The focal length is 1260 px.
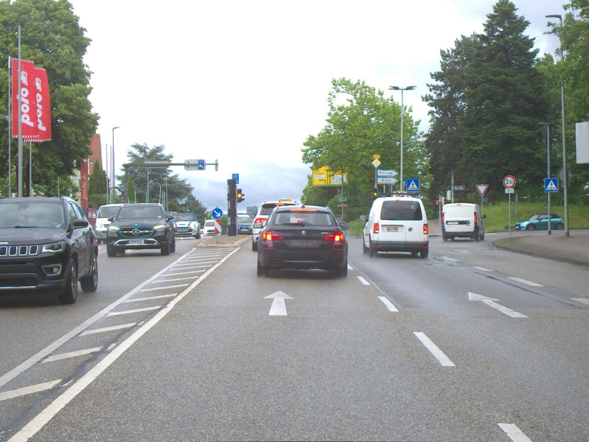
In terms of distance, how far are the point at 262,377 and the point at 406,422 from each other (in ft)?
8.31

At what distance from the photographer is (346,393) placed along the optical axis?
402 inches

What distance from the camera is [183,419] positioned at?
8903 millimetres

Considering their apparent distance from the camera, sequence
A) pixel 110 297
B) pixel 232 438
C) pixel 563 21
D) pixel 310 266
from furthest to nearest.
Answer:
pixel 563 21, pixel 310 266, pixel 110 297, pixel 232 438

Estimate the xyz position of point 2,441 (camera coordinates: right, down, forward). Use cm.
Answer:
(-185, 139, 799)

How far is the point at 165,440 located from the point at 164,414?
2.91ft

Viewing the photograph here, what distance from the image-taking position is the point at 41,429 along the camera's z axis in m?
8.36

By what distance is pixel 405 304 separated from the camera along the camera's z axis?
19.5 m

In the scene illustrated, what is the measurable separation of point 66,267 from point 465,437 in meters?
11.6

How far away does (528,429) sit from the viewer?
8.60m

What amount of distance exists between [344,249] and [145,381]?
554 inches

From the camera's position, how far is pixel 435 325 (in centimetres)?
1576

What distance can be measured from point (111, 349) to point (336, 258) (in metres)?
11.7

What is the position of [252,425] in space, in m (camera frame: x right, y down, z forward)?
(-0.29, 1.39, 8.66)

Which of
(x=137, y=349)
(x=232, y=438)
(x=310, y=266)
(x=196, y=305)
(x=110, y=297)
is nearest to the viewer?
(x=232, y=438)

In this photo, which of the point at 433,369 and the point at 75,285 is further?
the point at 75,285

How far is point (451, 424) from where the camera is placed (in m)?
8.83

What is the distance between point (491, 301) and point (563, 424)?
438 inches

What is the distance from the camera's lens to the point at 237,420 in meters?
8.77

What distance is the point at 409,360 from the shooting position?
12152 mm

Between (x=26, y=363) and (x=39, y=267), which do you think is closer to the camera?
(x=26, y=363)

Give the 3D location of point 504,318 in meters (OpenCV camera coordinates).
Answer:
(2.85, 1.31, 17.10)
